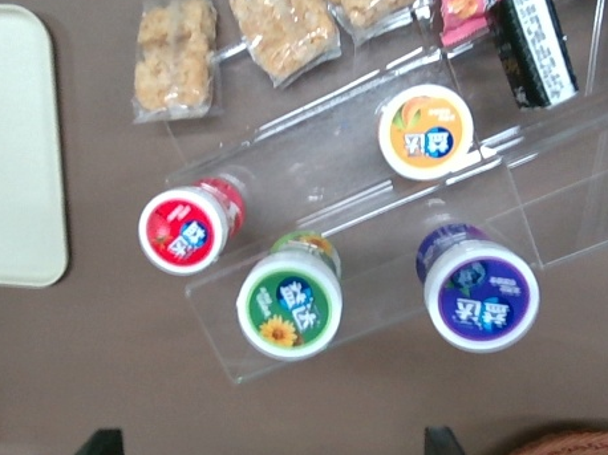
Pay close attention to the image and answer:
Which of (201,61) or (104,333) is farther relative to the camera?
(104,333)

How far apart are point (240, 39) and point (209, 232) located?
0.714 ft

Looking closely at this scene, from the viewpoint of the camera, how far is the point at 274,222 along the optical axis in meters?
0.489

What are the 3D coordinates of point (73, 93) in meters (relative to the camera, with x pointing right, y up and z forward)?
(-0.216, 0.125, 0.488)

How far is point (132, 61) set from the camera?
47.8 cm

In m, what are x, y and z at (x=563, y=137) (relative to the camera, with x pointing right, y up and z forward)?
(0.228, 0.079, 0.448)

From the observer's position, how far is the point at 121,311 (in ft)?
1.715

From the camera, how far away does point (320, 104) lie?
464 mm

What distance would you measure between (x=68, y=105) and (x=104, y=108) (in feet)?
0.116

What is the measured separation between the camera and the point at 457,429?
0.509m

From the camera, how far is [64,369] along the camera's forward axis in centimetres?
54.2

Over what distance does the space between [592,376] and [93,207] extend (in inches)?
20.34

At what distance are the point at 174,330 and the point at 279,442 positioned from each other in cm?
16.3

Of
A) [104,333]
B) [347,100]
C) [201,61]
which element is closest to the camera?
[201,61]

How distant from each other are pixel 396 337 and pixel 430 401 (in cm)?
7.8

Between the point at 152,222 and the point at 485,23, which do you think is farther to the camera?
the point at 485,23

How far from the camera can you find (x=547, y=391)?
0.493m

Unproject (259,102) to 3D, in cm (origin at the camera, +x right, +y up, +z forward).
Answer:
(-4.0, 11.2, 47.0)

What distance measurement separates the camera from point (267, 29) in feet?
1.393

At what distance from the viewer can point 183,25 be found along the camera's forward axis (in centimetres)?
43.2

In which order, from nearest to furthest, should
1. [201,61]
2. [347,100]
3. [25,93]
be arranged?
[201,61] < [347,100] < [25,93]

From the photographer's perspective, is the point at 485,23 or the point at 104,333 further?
the point at 104,333

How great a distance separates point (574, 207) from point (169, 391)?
0.439 metres
